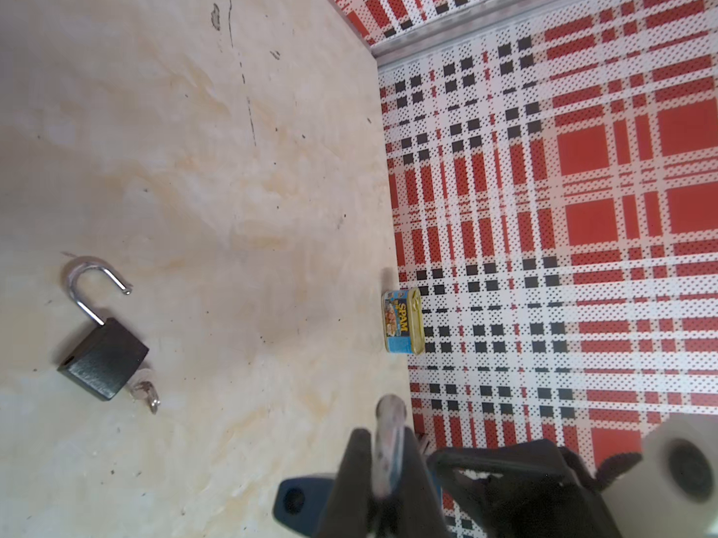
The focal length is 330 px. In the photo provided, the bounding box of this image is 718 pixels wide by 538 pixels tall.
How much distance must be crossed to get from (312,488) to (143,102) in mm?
244

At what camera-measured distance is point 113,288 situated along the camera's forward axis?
20.6cm

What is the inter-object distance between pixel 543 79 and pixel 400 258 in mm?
398

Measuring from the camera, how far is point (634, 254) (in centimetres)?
50.7

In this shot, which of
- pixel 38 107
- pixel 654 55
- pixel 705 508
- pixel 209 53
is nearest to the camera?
pixel 705 508

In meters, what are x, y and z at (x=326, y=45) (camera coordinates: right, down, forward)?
(-0.042, -0.289, 0.452)

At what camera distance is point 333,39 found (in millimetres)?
471

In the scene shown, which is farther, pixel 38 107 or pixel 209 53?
pixel 209 53

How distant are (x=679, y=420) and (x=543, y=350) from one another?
49.1cm

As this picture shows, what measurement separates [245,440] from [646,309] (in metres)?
0.601

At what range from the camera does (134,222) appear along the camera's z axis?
8.61 inches

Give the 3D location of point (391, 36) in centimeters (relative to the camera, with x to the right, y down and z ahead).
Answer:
(6.4, -41.7, 62.0)

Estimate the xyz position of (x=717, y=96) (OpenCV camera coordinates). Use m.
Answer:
(0.532, -0.240, 0.448)

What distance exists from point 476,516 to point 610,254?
503mm

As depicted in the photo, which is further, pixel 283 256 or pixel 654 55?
pixel 654 55

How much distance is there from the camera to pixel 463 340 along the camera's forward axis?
2.104 ft

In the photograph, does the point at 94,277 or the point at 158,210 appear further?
the point at 158,210

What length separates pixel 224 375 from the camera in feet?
0.881

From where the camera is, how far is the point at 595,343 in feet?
1.774

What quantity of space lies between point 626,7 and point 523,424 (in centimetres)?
68.0

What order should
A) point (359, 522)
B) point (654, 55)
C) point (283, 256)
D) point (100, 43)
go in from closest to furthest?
point (359, 522) → point (100, 43) → point (283, 256) → point (654, 55)

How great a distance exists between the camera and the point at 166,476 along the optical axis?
225mm

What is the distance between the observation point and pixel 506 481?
18.3 centimetres
